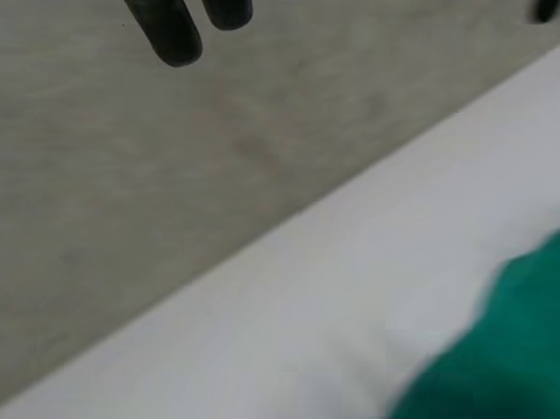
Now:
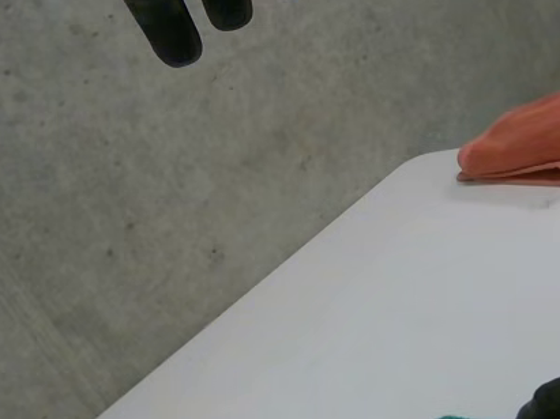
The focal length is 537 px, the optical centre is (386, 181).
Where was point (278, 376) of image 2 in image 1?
[435, 198]
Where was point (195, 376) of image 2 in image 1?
[360, 200]
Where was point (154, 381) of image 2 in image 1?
[326, 205]
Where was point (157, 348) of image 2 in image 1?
[330, 179]
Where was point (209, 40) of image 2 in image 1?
out of view
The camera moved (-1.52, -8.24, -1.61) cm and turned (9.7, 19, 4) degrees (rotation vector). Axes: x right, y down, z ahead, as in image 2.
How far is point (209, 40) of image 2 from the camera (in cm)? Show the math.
Match in image 1: out of view, so can't triangulate
Depth by eye ≈ 75.5 cm
